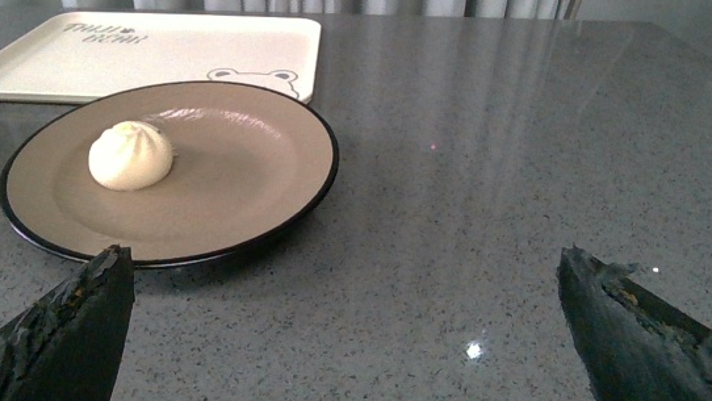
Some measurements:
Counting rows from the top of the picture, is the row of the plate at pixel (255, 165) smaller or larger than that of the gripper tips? smaller
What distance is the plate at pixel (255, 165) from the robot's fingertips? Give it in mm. 292 mm
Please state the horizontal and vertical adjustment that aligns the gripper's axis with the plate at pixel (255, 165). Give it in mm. 36 mm left, 139 mm down
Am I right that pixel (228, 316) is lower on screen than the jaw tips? yes
